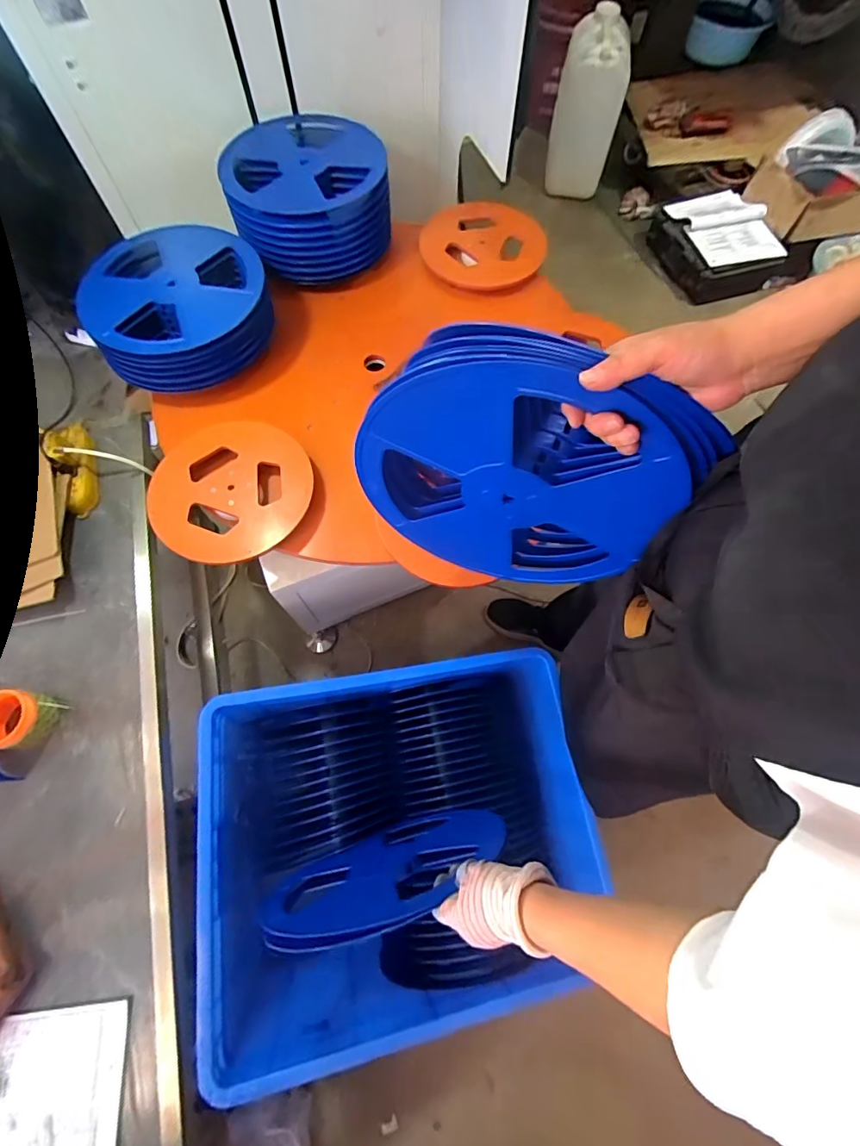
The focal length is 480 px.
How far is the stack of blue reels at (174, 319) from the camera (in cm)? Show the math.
Opposite edges: (75, 306), (273, 306)
Real span ≈ 36.8 cm
Span in pixels = 273 − 75 = 198 px
Depth = focal length × real span / span in pixels = 480 × 36.8 / 198 = 89.2 cm
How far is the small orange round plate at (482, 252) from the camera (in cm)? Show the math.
Opposite edges: (418, 247), (547, 247)
Real span ≈ 28.2 cm
Span in pixels = 547 − 418 = 129 px
Depth = focal length × real span / span in pixels = 480 × 28.2 / 129 = 104.9 cm
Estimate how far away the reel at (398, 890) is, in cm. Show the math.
Opposite edges: (261, 934), (506, 832)
Real span ≈ 34.8 cm
Span in pixels = √((506 − 261)² + (934 − 832)²) = 265 px
Depth = focal length × real span / span in pixels = 480 × 34.8 / 265 = 63.0 cm
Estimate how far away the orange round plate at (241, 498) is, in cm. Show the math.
Opposite edges: (147, 491), (314, 491)
Real span ≈ 28.3 cm
Span in pixels = 314 − 147 = 167 px
Depth = focal length × real span / span in pixels = 480 × 28.3 / 167 = 81.3 cm
